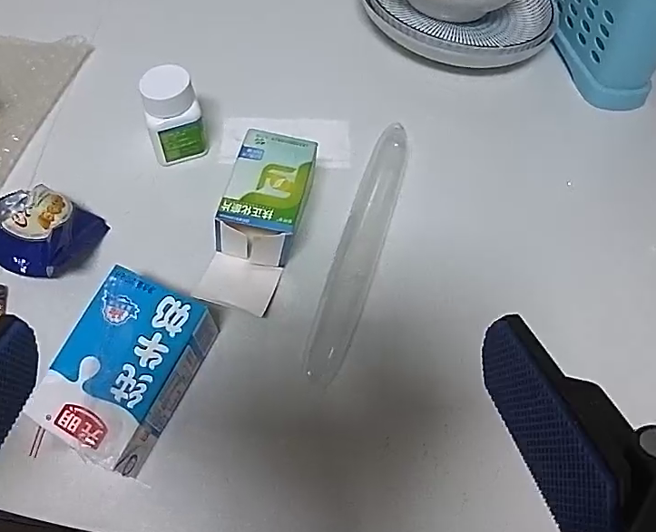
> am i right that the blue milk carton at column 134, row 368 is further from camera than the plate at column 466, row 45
Nope.
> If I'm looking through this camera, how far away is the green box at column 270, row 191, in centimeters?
Roughly 33.3 cm.
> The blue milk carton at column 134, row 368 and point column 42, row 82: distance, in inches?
Roughly 11.7 in.
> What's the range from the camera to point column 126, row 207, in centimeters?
Roughly 37.8 cm.
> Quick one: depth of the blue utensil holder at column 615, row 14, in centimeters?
Roughly 37.6 cm.
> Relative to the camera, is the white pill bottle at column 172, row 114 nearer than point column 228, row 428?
Nope.
